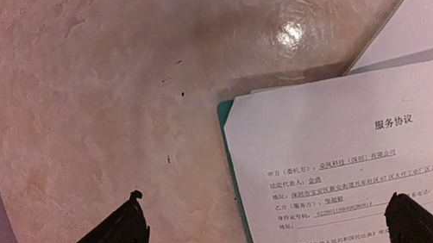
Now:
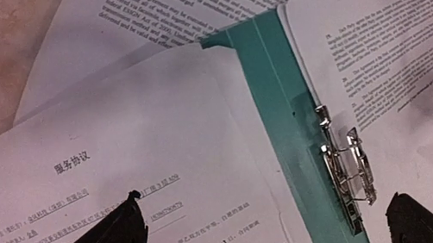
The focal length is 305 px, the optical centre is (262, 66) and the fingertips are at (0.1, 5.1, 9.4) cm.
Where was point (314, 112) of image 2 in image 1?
out of view
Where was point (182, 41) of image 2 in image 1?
out of view
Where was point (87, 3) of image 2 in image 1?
out of view
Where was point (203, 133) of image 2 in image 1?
out of view
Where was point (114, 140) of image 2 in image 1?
out of view
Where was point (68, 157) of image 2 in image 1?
[393, 116]
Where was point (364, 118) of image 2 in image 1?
out of view
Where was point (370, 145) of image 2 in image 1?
out of view
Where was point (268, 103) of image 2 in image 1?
out of view
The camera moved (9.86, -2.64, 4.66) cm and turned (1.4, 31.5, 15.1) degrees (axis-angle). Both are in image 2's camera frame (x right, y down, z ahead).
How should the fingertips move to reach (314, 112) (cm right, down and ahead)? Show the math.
Match in image 1: out of view, so can't triangulate
Depth ≈ 21.5 cm
Right of the camera = (x - centre x) * depth / focal length = (314 - 262) * 21.5 / 305 = 3.7 cm
Down from the camera = (y - centre y) * depth / focal length = (112 - 66) * 21.5 / 305 = 3.2 cm
Offset = (right, down, depth) - fingertips = (3.7, 3.2, 21.5) - (0.1, 5.1, 9.4) = (3.6, -1.9, 12.1) cm
Would closing now pinch that exact spot? no
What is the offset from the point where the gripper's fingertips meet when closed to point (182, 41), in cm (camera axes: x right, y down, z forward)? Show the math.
Match in image 1: out of view, so can't triangulate
Depth ≈ 18.3 cm
Right of the camera = (x - centre x) * depth / focal length = (182 - 262) * 18.3 / 305 = -4.8 cm
Down from the camera = (y - centre y) * depth / focal length = (41 - 66) * 18.3 / 305 = -1.5 cm
Offset = (right, down, depth) - fingertips = (-4.8, -1.5, 18.3) - (0.1, 5.1, 9.4) = (-4.9, -6.6, 8.9) cm
Would closing now pinch that exact spot? no
